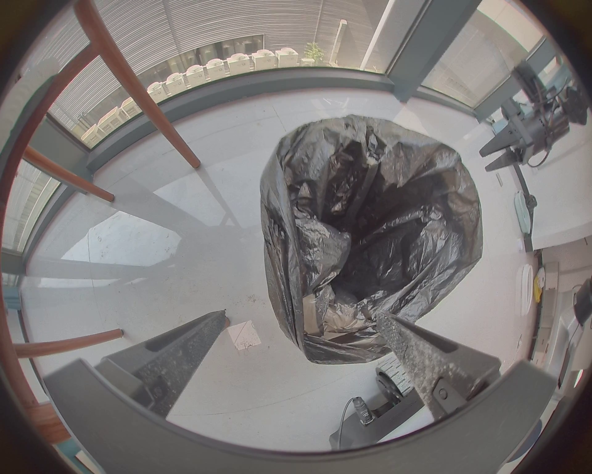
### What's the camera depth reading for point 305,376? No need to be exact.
33 centimeters

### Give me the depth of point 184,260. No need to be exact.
35 centimeters

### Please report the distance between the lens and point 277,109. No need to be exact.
45 centimeters

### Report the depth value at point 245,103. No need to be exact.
45 centimeters

